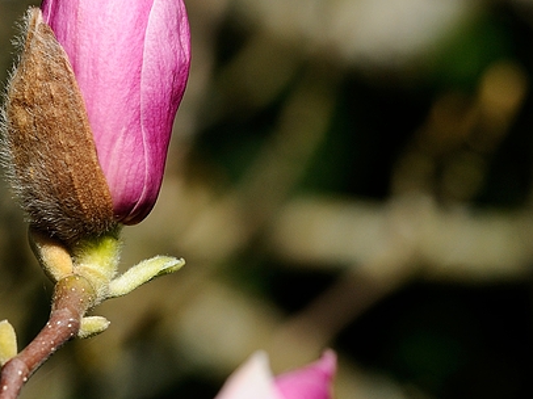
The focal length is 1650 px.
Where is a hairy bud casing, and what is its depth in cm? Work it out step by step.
Location: (51, 141)
Endpoints: (28, 12), (72, 243)
Span in pixels = sqrt((72 - 28)**2 + (243 - 12)**2) = 235 px
True span ~ 3.1 cm
Distance from the camera = focal length * true span / span in pixels = 1650 * 3.1 / 235 = 21.8 cm
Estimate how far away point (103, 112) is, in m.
0.214
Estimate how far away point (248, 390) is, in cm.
21.1
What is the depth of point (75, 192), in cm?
21.8
